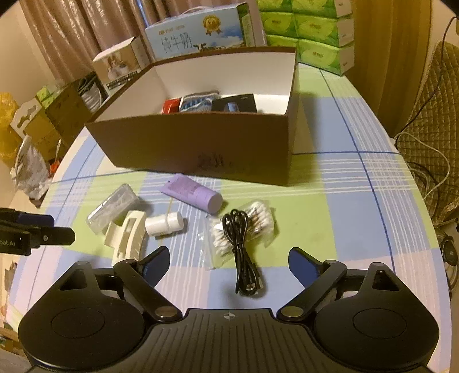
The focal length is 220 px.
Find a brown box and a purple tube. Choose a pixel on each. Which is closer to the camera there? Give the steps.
Brown box: at (249, 147), depth ≈ 24.7 cm
Purple tube: at (180, 187), depth ≈ 30.5 cm
Comparison: 24.7 < 30.5
Closer: brown box
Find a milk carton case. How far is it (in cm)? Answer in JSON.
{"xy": [220, 27], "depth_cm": 40.6}
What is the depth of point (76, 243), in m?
0.305
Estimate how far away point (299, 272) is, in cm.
11.4
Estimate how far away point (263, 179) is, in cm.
29.1
